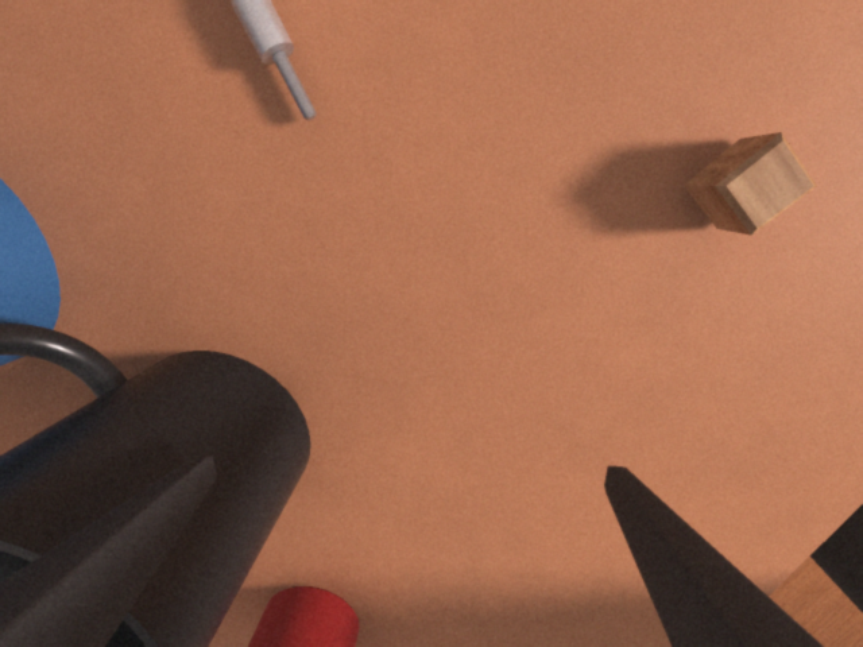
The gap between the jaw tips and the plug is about 0.12 m.
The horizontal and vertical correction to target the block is 0.09 m right and 0.07 m up.
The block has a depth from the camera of 0.10 m.
